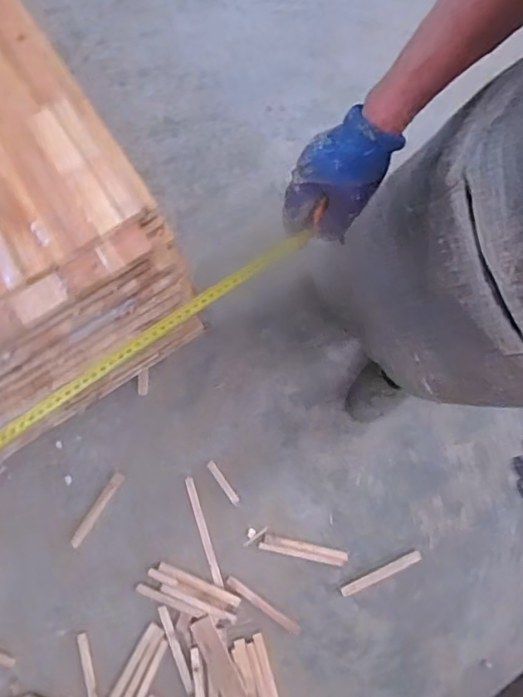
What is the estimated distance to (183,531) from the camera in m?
1.241

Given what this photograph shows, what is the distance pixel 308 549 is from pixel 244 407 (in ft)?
1.144

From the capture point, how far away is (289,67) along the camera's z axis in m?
1.425

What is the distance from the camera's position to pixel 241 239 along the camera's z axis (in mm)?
1322

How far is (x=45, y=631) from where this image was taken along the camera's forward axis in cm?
119.9

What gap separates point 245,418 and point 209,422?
8.5 centimetres

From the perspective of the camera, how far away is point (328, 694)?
3.794 ft

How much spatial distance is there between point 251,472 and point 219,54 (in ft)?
3.566

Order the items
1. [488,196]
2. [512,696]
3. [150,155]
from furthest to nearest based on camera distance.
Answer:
[150,155] > [512,696] > [488,196]

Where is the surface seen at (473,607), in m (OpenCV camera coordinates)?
(0.482, 0.590, 1.232)

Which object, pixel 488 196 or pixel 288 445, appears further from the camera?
pixel 288 445

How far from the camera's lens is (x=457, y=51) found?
0.446 meters

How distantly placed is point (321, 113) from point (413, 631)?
125.8 centimetres

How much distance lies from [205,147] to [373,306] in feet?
2.512

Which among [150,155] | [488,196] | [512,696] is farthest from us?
[150,155]

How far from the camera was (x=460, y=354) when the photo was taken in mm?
641

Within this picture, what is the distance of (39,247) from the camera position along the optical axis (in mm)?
604

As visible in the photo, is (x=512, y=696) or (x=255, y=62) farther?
(x=255, y=62)

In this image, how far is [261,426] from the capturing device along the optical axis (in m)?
1.280

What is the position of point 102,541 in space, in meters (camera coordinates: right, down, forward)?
(-0.360, 0.437, 1.227)

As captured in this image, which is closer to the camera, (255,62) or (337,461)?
(337,461)

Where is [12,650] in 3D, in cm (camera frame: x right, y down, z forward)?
(-55.0, 66.5, 119.5)

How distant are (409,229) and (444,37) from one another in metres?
0.216
